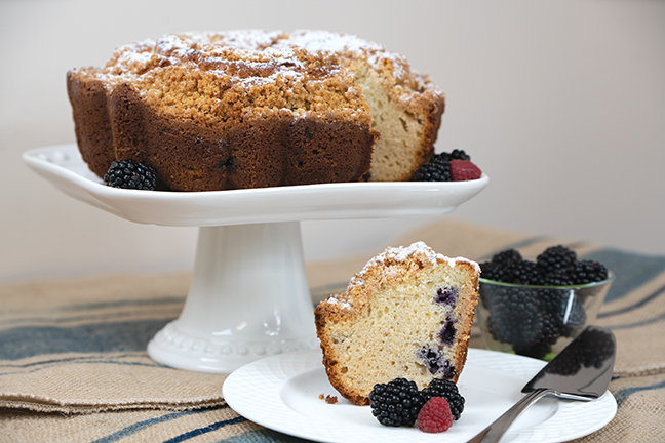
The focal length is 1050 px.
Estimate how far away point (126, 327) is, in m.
0.81
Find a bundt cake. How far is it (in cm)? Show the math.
Location: (255, 110)
Endpoints: (73, 107), (439, 113)
Span in the image = sqrt((439 - 73)^2 + (113 - 107)^2) = 366 px
Actual span: about 22.3 cm
Depth = focal length * actual span / span in the image = 1050 * 22.3 / 366 = 64.0 cm
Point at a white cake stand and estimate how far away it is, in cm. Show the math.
Location: (245, 251)
Endpoints: (28, 165), (483, 186)
Span in the image = sqrt((483 - 28)^2 + (186 - 165)^2) = 455 px
Actual span: about 30.9 cm
Depth = focal length * actual span / span in the image = 1050 * 30.9 / 455 = 71.3 cm
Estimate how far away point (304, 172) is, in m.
0.65
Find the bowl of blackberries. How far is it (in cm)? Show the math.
Location: (539, 300)
Endpoints: (478, 319), (613, 276)
Span in the image = sqrt((613 - 478)^2 + (319 - 276)^2) = 142 px
Actual span: about 9.6 cm
Depth = focal length * actual span / span in the image = 1050 * 9.6 / 142 = 71.0 cm
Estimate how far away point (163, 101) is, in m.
0.63
